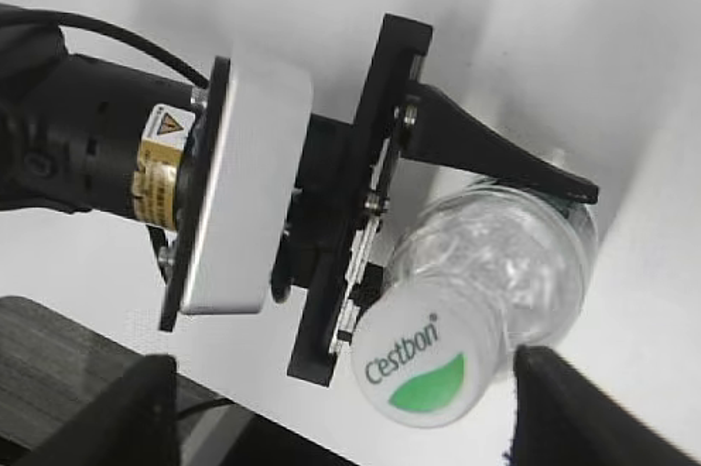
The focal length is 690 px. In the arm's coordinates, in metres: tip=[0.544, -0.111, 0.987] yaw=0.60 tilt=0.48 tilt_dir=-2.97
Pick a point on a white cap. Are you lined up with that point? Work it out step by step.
White cap: at (426, 343)
Where the gripper would land: (415, 338)
Gap right in the image ~ 0.002 m
Gap up in the image ~ 0.000 m
Image right, in the arm's axes = (cos(yaw), sin(yaw)) = (cos(0.60), sin(0.60)) = (0.825, 0.565)
Image up, in the arm's axes = (-sin(yaw), cos(yaw)) = (-0.565, 0.825)
Move = gap right * image right + gap up * image up = 0.002 * (0.825, 0.565) + 0.000 * (-0.565, 0.825) = (0.002, 0.001) m
Target = tip + move = (0.544, -0.111) + (0.002, 0.001) = (0.546, -0.110) m
Distance to move = sqrt(0.002**2 + 0.001**2) = 0.002 m
Lined up (within 0.02 m)? 0.002 < 0.02, so yes
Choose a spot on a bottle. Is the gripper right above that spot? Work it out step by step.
Bottle: at (488, 276)
Where the gripper would land: (415, 338)
Gap right in the image ~ 0.006 m
Gap up in the image ~ 0.005 m
Image right, in the arm's axes = (cos(yaw), sin(yaw)) = (cos(0.60), sin(0.60)) = (0.825, 0.565)
Image up, in the arm's axes = (-sin(yaw), cos(yaw)) = (-0.565, 0.825)
Move = gap right * image right + gap up * image up = 0.006 * (0.825, 0.565) + 0.005 * (-0.565, 0.825) = (0.002, 0.008) m
Target = tip + move = (0.544, -0.111) + (0.002, 0.008) = (0.546, -0.103) m
Distance to move = sqrt(0.002**2 + 0.008**2) = 0.008 m
Lined up (within 0.02 m)? 0.008 < 0.02, so yes
